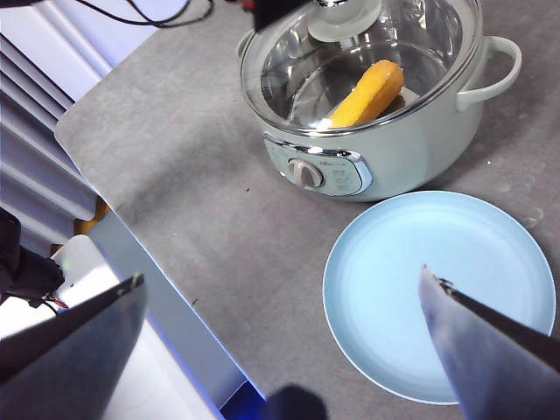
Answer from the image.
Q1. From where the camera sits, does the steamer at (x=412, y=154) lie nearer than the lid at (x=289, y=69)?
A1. yes

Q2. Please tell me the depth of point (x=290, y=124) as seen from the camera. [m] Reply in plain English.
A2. Point (x=290, y=124) lies at roughly 0.374 metres from the camera.

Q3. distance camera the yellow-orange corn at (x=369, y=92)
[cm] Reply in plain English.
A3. The distance between the lens and the yellow-orange corn at (x=369, y=92) is 41.8 centimetres.

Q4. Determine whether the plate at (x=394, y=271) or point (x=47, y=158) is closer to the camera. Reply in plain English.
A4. Checking the plate at (x=394, y=271) against point (x=47, y=158), the one with less depth is the plate at (x=394, y=271).

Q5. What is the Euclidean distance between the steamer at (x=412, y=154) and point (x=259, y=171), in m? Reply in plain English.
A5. The vector from the steamer at (x=412, y=154) to point (x=259, y=171) has a length of 0.229 metres.

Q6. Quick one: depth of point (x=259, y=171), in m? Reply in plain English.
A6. From the viewpoint of this photo, point (x=259, y=171) is 0.539 metres away.

